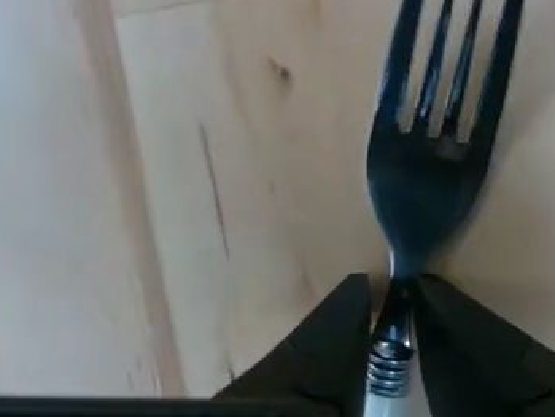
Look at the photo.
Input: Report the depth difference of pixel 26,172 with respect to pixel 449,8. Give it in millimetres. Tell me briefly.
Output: Pixel 26,172 is farther by 31mm.
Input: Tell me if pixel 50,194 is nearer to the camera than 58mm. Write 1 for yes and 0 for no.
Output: 0
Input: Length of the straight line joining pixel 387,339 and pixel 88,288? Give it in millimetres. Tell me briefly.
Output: They're about 58mm apart.
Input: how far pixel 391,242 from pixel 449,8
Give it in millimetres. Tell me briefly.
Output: Roughly 37mm.
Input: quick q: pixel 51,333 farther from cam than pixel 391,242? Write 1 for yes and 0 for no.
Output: 1
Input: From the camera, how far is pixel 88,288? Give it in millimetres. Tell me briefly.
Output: Around 105mm.
